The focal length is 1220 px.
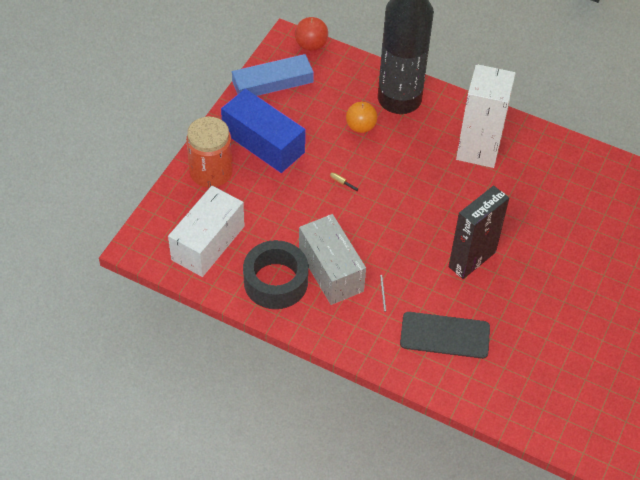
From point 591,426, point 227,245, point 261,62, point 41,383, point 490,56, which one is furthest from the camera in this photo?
point 490,56

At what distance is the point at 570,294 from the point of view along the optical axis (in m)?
2.137

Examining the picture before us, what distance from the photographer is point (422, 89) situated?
2348mm

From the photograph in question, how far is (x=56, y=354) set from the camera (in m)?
3.094

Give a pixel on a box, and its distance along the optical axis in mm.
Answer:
(485,115), 2188 mm

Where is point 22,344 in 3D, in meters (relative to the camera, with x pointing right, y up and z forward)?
(-0.759, -0.267, 3.109)

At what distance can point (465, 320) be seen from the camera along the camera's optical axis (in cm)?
209.2

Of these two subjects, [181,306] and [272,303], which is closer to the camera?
[272,303]

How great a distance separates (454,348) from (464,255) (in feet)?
0.534

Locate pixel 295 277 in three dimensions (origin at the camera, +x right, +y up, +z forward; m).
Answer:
(-0.042, -0.064, 2.087)

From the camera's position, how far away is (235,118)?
226.3 cm

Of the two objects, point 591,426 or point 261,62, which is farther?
point 261,62

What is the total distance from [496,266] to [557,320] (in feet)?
0.483

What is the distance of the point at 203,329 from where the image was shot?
10.323 ft

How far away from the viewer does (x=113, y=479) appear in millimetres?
2901

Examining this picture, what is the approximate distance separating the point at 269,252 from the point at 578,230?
0.568 m

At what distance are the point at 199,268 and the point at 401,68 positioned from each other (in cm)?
53.6

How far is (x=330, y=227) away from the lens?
6.941 feet
